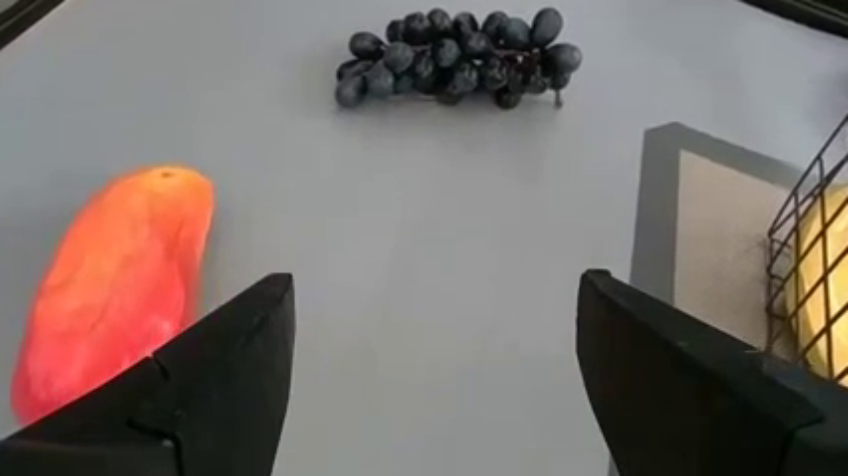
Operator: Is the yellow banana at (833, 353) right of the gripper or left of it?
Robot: Right
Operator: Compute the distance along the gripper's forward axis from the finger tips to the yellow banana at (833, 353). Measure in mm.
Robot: 132mm
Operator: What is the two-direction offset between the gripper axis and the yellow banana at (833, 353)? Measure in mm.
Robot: 175mm right; 101mm down
